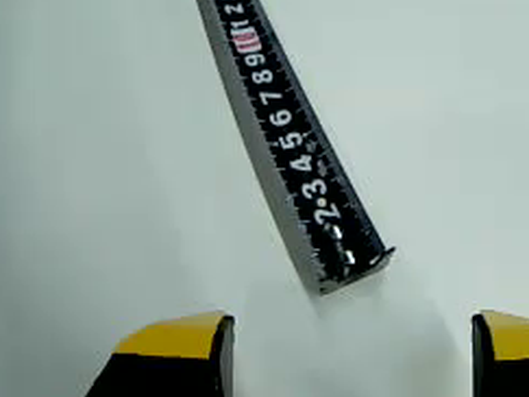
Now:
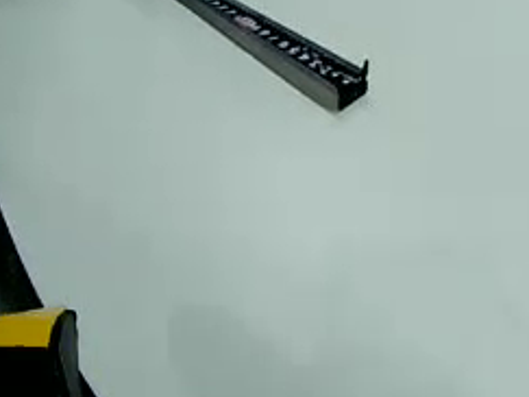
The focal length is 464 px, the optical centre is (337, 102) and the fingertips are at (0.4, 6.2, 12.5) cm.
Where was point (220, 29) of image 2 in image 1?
[201, 6]
